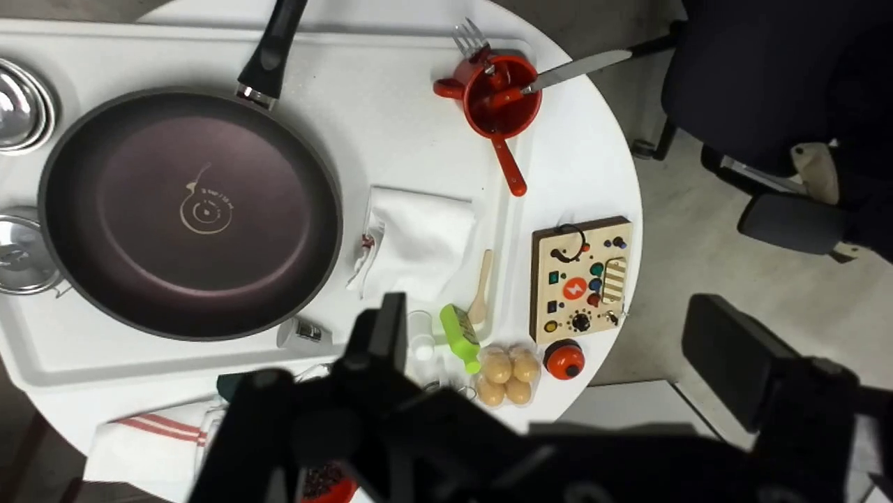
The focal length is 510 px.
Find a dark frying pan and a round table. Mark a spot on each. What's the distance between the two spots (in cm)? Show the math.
Dark frying pan: pixel (192, 240), depth: about 63.1 cm
Round table: pixel (579, 161), depth: about 71.5 cm
Gap in the image plane: about 51.1 cm
Depth gap = 71.5 - 63.1 = 8.4 cm
Total distance = sqrt(gap in the image plane^2 + depth gap^2) = sqrt(51.1^2 + 8.4^2) = 51.8 cm
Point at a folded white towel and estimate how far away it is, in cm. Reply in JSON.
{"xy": [427, 238], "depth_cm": 68.1}
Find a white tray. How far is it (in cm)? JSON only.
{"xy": [377, 105], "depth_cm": 61.1}
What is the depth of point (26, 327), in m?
0.642
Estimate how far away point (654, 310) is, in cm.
197.9
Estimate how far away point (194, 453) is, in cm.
77.0
